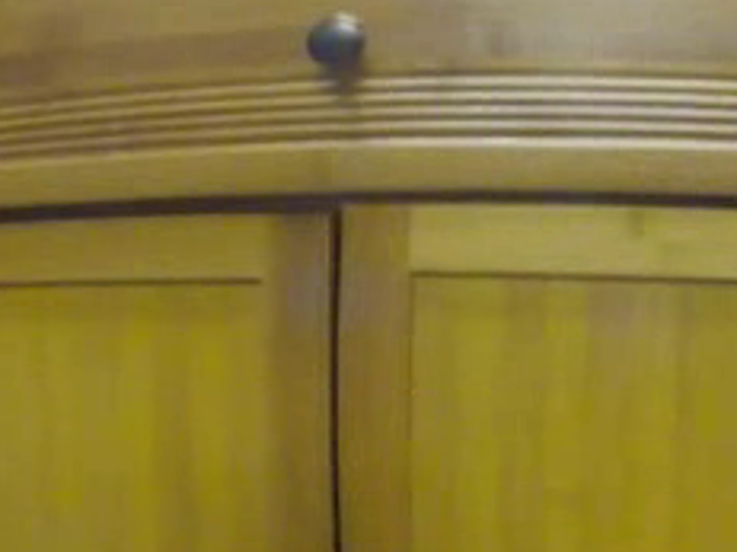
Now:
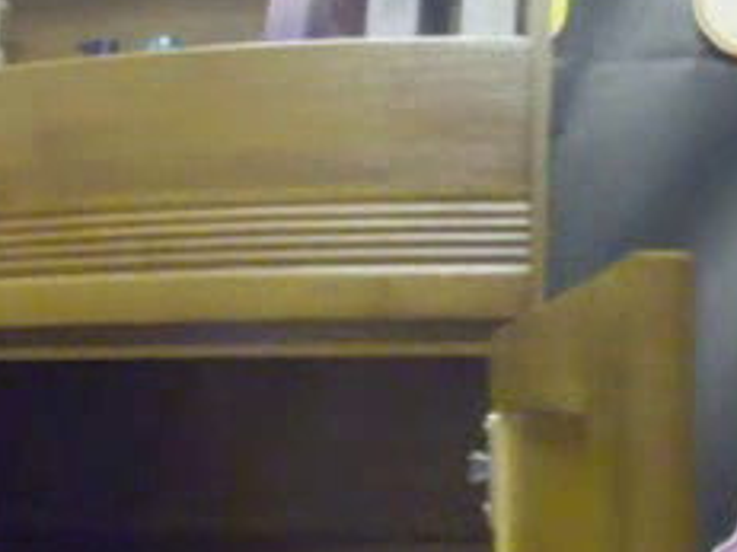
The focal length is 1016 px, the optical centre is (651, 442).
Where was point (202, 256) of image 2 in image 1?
[627, 131]
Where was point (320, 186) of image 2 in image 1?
out of view
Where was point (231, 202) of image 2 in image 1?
[656, 78]
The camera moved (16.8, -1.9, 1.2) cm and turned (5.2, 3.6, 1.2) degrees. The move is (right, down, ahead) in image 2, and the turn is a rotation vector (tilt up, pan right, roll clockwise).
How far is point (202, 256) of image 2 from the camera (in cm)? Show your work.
Match in image 1: (627, 131)
Lens distortion: too large to triangulate
Depth by eye ≈ 43.6 cm
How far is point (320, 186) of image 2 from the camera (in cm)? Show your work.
Match in image 1: out of view, so can't triangulate
Depth by eye ≈ 44.3 cm
